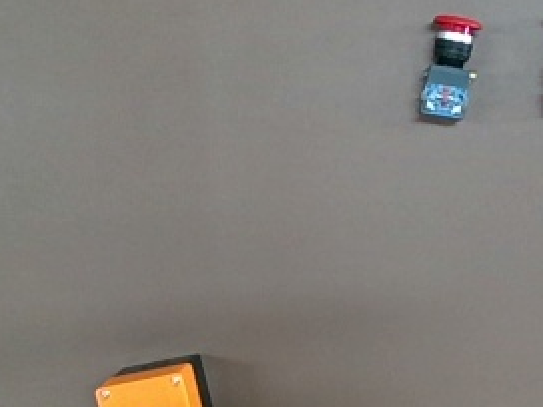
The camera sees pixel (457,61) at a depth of 60 centimeters.
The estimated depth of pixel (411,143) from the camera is 63 centimeters.
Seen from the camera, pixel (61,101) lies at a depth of 67 centimeters.
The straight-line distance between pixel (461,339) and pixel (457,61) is 23 centimeters.
